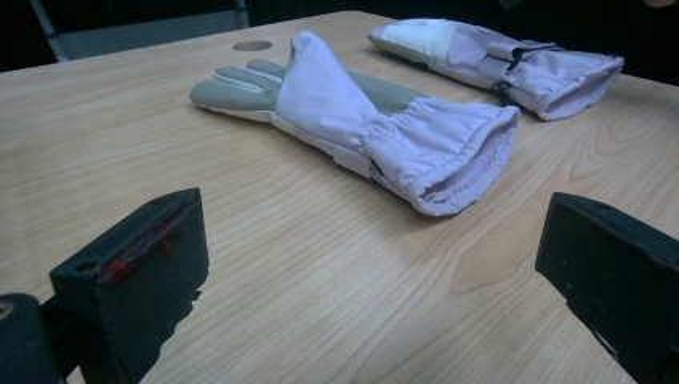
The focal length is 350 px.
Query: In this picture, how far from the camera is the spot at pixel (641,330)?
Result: 0.063 m
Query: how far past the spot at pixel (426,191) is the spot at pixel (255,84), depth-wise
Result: 0.096 m
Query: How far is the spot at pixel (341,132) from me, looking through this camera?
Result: 0.211 m
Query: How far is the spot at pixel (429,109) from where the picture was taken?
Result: 0.225 m
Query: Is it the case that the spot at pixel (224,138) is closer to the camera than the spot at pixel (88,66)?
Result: Yes
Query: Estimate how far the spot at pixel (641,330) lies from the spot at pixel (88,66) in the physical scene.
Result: 0.493 m
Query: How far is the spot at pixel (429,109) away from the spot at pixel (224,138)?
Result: 0.148 m
